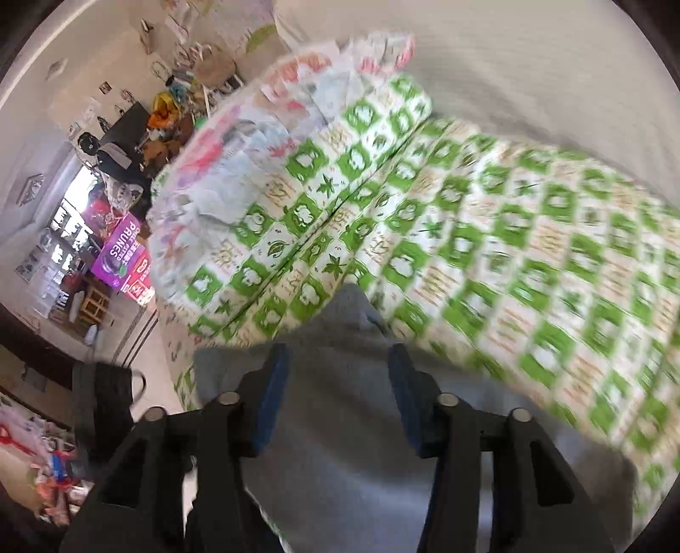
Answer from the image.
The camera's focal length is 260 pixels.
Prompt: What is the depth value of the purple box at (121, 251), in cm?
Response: 138.3

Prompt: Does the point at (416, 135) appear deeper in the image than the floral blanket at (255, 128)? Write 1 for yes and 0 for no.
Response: 1

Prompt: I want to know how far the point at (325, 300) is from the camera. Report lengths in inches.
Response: 10.4

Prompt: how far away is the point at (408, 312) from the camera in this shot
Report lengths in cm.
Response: 21.4

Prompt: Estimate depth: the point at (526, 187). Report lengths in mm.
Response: 195

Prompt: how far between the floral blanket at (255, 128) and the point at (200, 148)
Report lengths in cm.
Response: 6.8

